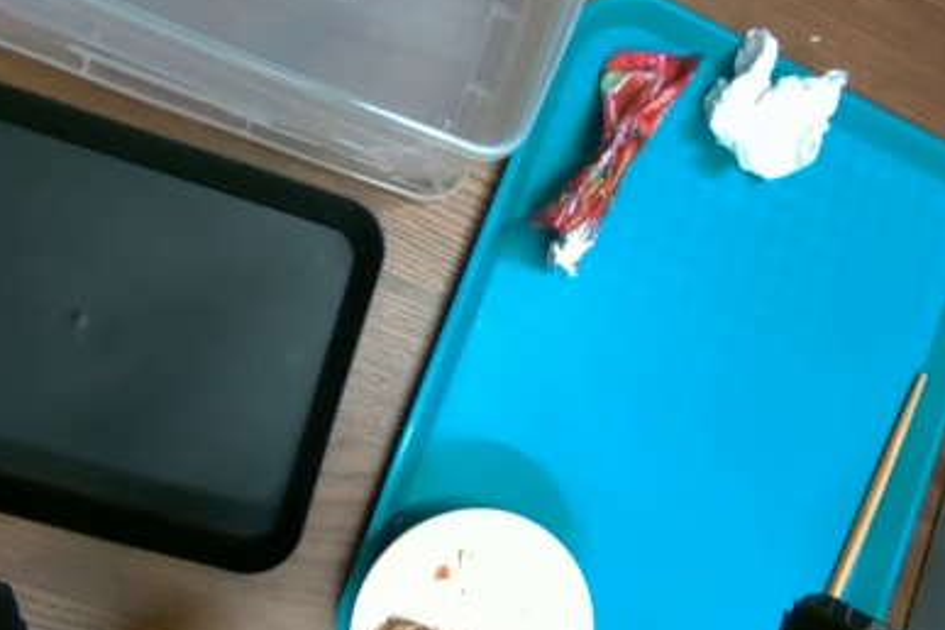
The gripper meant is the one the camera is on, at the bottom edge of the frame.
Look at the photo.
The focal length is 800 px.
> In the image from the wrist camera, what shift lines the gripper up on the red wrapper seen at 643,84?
Jog 128 mm to the right and 12 mm up.
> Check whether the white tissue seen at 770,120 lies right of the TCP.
yes
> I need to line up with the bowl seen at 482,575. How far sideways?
For the bowl seen at 482,575: 40 mm to the right.
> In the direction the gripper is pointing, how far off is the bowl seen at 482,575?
Close to 247 mm.
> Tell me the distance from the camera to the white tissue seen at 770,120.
I'd estimate 429 mm.
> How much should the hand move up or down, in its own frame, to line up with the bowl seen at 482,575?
The TCP, moving up or down in the end effector's frame to center on the bowl seen at 482,575, needs to go 216 mm down.
